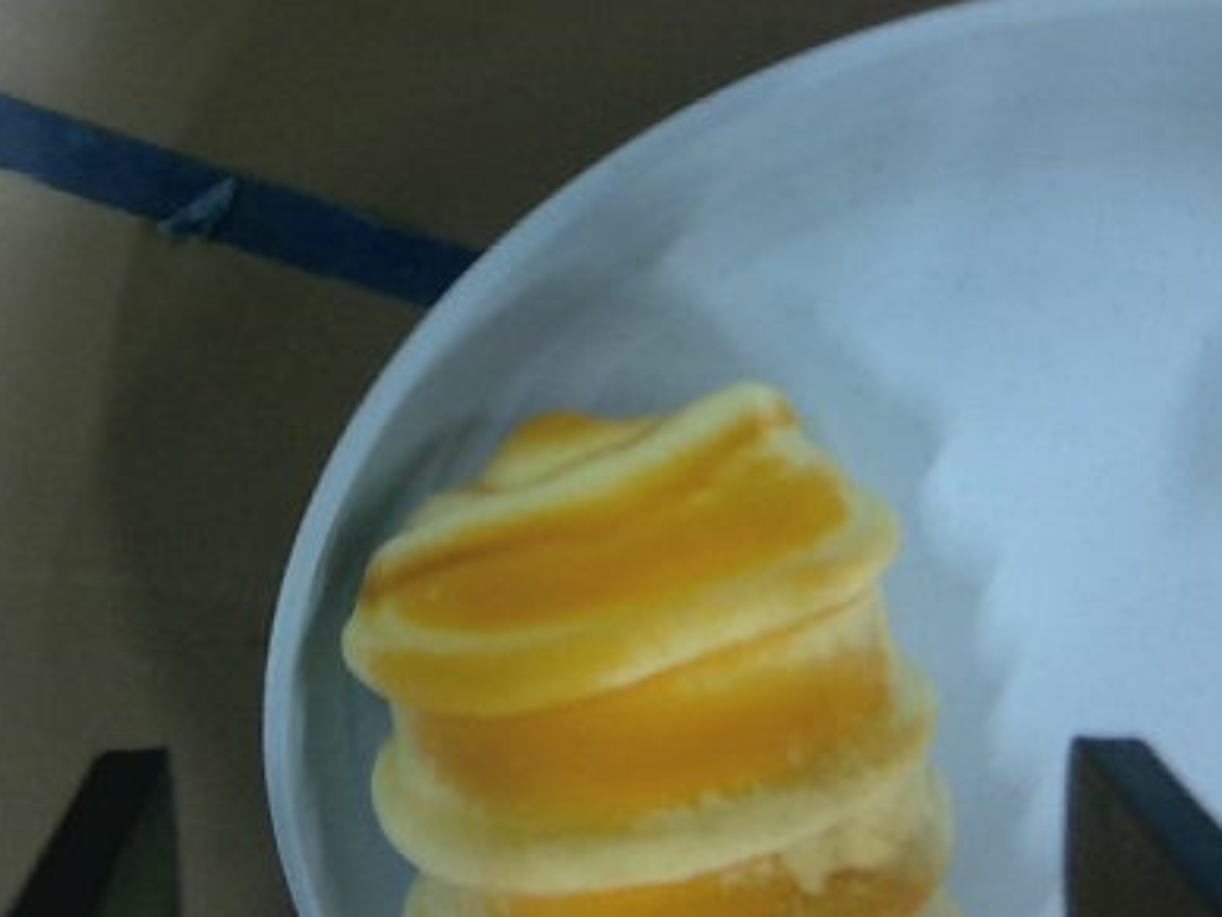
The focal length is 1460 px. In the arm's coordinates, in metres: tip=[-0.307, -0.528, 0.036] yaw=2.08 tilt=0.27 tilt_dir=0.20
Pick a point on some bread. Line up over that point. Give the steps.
Bread: at (656, 723)
Spot straight below the gripper: (606, 777)
Offset right in the picture ≈ 0.005 m
Offset up in the picture ≈ 0.009 m
Picture right, in the arm's axes = (cos(yaw), sin(yaw)) = (cos(2.08), sin(2.08)) = (-0.487, 0.873)
Picture up, in the arm's axes = (-sin(yaw), cos(yaw)) = (-0.873, -0.487)
Move = offset right × picture right + offset up × picture up = 0.005 × (-0.487, 0.873) + 0.009 × (-0.873, -0.487) = (-0.010, 0.000) m
Target = tip + move = (-0.307, -0.528) + (-0.010, 0.000) = (-0.317, -0.528) m
Distance to move = √((-0.010)² + 0.000²) = 0.010 m
Already lined up (within 0.02 m)? 0.010 < 0.02, so yes
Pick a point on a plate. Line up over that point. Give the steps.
Plate: at (1176, 341)
Spot straight below the gripper: (606, 777)
Offset right in the picture ≈ 0.068 m
Offset up in the picture ≈ 0.036 m
Picture right, in the arm's axes = (cos(yaw), sin(yaw)) = (cos(2.08), sin(2.08)) = (-0.487, 0.873)
Picture up, in the arm's axes = (-sin(yaw), cos(yaw)) = (-0.873, -0.487)
Move = offset right × picture right + offset up × picture up = 0.068 × (-0.487, 0.873) + 0.036 × (-0.873, -0.487) = (-0.065, 0.042) m
Target = tip + move = (-0.307, -0.528) + (-0.065, 0.042) = (-0.372, -0.486) m
Distance to move = √((-0.065)² + 0.042²) = 0.077 m
Already lined up (within 0.02 m)? 0.077 ≥ 0.02, so no
